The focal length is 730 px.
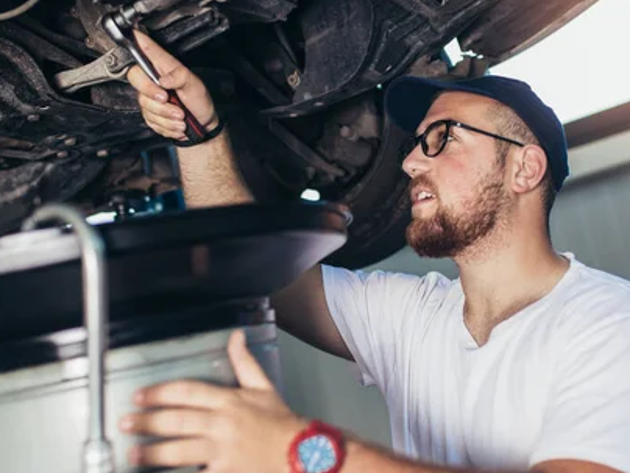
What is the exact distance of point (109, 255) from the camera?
541 millimetres

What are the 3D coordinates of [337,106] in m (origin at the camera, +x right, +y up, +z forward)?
(0.05, 0.27, 1.53)

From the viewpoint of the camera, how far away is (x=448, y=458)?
112 centimetres

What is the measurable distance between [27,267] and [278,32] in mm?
841

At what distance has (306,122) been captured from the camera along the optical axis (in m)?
1.57

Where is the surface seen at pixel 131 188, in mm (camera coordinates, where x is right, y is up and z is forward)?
(-400, 106, 1596)

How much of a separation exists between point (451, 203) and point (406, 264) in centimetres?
83

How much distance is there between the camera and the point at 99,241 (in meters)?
0.52

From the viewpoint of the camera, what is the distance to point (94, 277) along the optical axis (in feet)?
1.64

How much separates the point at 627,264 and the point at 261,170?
96 cm

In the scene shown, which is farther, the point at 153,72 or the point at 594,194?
the point at 594,194

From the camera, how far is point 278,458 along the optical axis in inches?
24.1

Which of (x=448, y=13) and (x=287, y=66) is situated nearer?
(x=448, y=13)

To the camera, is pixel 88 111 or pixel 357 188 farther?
pixel 357 188

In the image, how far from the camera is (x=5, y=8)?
103cm

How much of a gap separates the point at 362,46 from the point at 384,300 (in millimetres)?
455

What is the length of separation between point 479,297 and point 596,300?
230 mm

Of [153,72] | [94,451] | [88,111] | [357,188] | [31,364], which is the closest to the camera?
[94,451]

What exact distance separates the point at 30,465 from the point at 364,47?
80 cm

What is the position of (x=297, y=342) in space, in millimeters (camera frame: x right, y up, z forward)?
(-52, -309, 2118)

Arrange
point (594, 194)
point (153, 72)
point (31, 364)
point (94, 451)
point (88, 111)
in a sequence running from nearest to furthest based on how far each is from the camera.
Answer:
point (94, 451), point (31, 364), point (153, 72), point (88, 111), point (594, 194)

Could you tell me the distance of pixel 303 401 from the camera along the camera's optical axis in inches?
82.0

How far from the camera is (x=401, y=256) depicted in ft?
6.70
